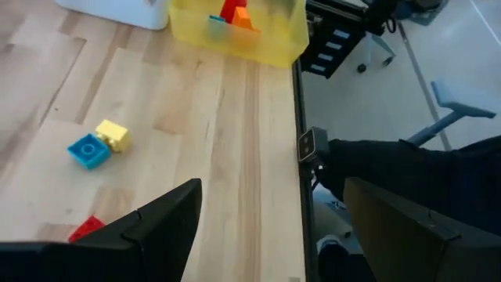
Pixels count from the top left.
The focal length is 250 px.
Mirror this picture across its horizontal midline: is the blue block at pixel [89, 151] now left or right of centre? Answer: left
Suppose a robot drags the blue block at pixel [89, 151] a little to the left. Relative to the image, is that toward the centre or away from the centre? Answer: away from the centre
